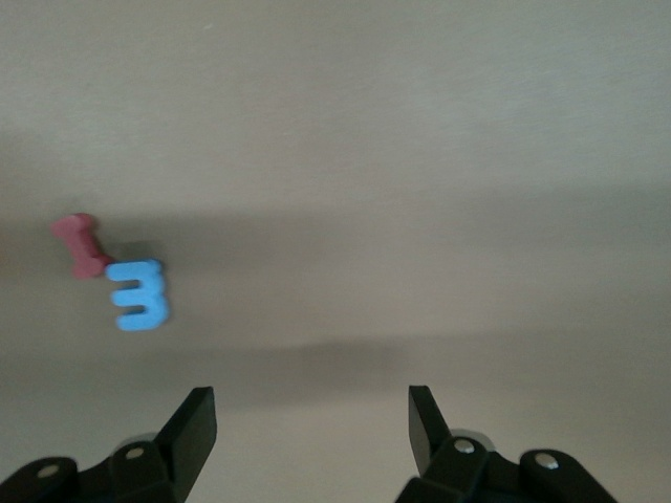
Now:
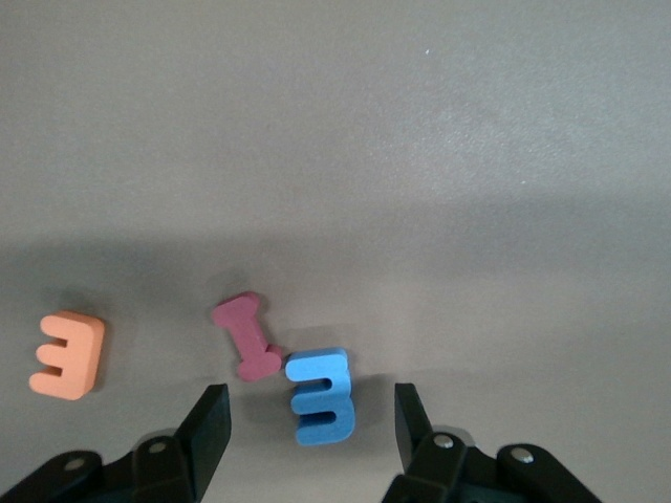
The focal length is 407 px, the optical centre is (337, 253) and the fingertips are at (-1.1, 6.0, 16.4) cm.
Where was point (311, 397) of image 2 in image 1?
[126, 293]
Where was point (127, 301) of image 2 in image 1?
out of view
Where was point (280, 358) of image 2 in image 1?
[101, 263]
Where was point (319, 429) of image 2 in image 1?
[135, 318]
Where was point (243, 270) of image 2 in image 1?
[79, 197]
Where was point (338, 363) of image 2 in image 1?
[146, 268]
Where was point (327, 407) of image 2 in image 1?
[140, 301]
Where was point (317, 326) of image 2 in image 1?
[136, 241]
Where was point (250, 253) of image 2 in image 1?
[84, 184]
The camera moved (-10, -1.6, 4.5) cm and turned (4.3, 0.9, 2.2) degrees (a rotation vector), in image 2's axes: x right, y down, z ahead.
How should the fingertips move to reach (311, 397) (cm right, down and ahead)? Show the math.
Same point in image 1: (126, 293)
Lens distortion: small
Corrected for the turn = (126, 293) rotated by (-4.3, -0.9, -2.2) degrees = (118, 333)
Disparity in x = 118 − 311 = -193 px
Pixels from centre = 118 − 337 = -219 px
Depth = (focal length × move right − pixels from centre × move ahead) ÷ disparity = (407 × (-10) − (-219) × 4.5) ÷ (-193) = (-4070 − (-985.5)) ÷ (-193) = -3084.5 ÷ (-193) = 16.0 cm
Right of the camera = (x − centre x) × depth ÷ focal length = (311 − 337) × 16.0 ÷ 407 = -1.0 cm
Down from the camera = (y − centre y) × depth ÷ focal length = (397 − 253) × 16.0 ÷ 407 = 5.7 cm
From the fingertips = (right, down, depth) − fingertips = (-1.0, 5.7, 16.0) − (-1.1, 6.0, 16.4) = (0.1, -0.3, -0.4) cm
Between the fingers? yes
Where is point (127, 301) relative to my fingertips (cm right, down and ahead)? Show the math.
Same point in image 1: out of view, so can't triangulate
Depth ≈ 16.0 cm
Right of the camera = (x − centre x) × depth ÷ focal length = (127 − 337) × 16.0 ÷ 407 = -8.3 cm
Down from the camera = (y − centre y) × depth ÷ focal length = (301 − 253) × 16.0 ÷ 407 = 1.9 cm
From the fingertips = (right, down, depth) − fingertips = (-8.3, 1.9, 16.0) − (-1.1, 6.0, 16.4) = (-7.2, -4.1, -0.4) cm
Between the fingers? no
